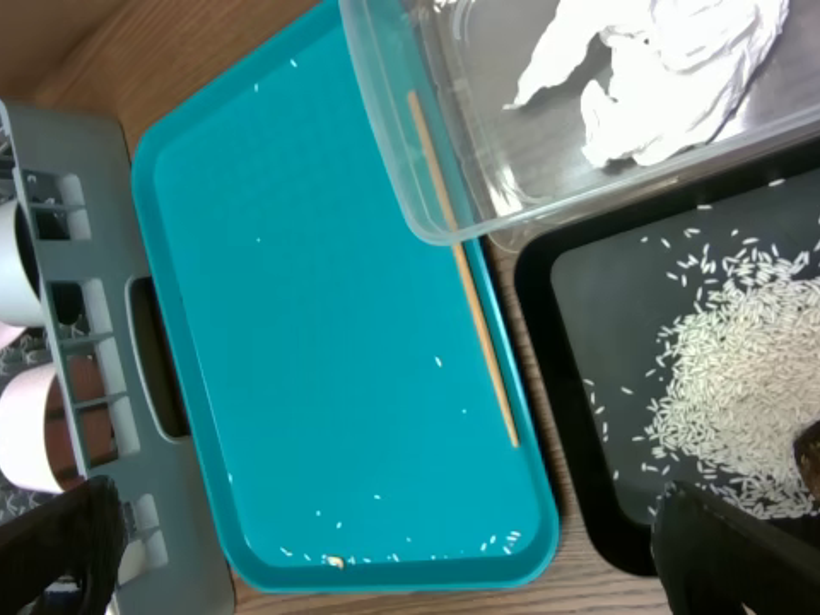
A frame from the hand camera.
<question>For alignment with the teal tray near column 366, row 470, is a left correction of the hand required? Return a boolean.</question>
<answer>true</answer>
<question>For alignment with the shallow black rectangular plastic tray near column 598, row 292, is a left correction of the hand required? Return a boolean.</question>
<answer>false</answer>
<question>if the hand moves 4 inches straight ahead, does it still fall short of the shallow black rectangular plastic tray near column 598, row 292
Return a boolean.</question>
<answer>true</answer>
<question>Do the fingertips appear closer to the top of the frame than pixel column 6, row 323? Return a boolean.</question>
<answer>False.</answer>
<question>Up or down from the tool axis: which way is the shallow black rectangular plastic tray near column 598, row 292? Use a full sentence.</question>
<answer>In the gripper's own frame, the vertical direction toward the shallow black rectangular plastic tray near column 598, row 292 is down.</answer>
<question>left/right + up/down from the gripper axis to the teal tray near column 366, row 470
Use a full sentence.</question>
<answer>The sideways and vertical offset from the gripper's axis to the teal tray near column 366, row 470 is 1.7 centimetres left and 21.3 centimetres down.</answer>
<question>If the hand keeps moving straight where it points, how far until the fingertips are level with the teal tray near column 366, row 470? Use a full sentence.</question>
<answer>The approach depth from the fingertips to the teal tray near column 366, row 470 is about 25.3 centimetres.</answer>
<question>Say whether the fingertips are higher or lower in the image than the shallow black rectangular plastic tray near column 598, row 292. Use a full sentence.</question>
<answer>The fingertips are lower in the image.</answer>
